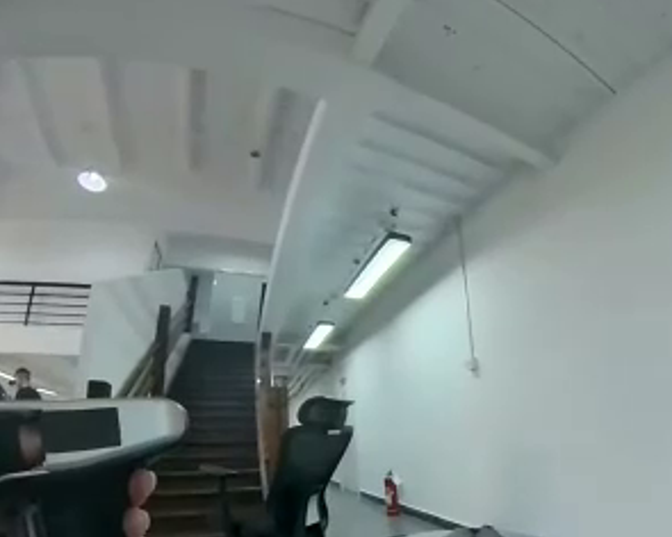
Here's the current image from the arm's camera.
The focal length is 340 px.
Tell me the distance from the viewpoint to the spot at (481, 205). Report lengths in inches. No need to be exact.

97 inches

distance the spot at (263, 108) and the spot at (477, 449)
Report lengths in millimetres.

3480 millimetres

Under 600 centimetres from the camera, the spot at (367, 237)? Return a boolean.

True

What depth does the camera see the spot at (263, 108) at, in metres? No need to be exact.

3.45 metres

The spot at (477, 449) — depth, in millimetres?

1957 millimetres

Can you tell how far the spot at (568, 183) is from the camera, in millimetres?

1673 millimetres

